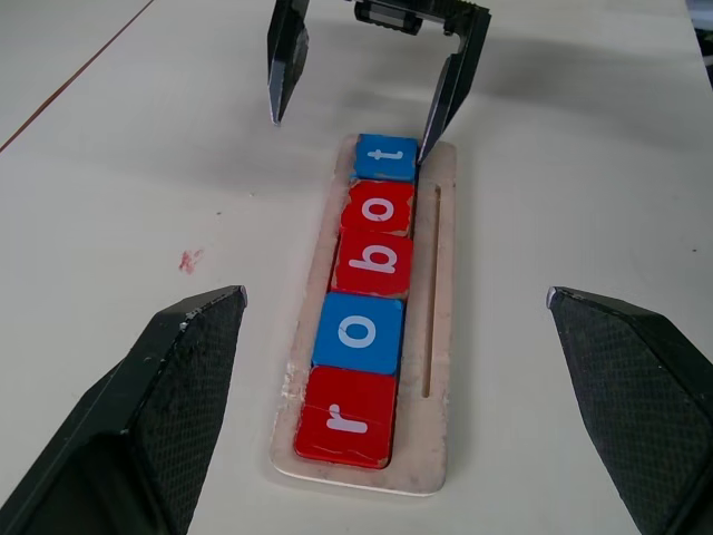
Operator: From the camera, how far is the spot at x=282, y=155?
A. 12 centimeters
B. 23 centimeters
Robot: B
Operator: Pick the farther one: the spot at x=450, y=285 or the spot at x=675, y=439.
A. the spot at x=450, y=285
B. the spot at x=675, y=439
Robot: A
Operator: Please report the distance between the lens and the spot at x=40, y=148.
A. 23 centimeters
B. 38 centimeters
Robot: A
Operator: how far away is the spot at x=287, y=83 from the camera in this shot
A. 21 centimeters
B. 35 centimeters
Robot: A
